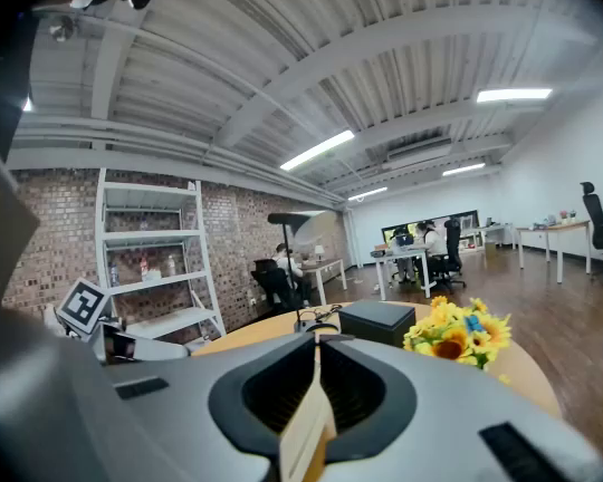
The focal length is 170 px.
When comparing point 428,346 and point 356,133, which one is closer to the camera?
point 428,346

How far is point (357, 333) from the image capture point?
43.1cm

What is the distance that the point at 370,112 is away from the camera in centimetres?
226.0

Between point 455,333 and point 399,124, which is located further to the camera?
point 399,124

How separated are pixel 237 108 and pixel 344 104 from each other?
4.959 ft

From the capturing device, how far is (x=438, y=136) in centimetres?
267.6

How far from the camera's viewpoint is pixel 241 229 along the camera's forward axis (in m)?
2.972

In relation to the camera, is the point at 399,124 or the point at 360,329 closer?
the point at 360,329

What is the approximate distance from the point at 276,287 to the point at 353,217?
4225 millimetres

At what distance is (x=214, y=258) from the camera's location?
2.506 m

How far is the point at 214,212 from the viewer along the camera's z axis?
2.663 meters

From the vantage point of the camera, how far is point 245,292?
9.015 feet

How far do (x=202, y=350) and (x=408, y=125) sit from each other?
359.8cm

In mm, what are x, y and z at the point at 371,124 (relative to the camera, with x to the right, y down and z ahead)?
(1208, -2126, 2569)

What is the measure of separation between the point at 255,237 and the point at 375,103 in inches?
120.22

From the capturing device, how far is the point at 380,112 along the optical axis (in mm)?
2241

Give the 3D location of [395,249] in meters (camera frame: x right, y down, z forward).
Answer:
(1.555, 0.127, 2.532)

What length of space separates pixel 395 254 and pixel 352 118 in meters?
2.357

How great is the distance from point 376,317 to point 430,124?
323.0 cm

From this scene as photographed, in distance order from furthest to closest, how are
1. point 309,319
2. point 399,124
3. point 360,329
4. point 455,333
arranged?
point 399,124, point 309,319, point 360,329, point 455,333

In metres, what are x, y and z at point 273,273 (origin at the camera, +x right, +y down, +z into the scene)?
(-0.361, 0.411, 2.086)

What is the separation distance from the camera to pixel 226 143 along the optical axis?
91.81 inches

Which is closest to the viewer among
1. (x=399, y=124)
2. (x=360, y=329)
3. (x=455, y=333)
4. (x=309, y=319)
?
(x=455, y=333)
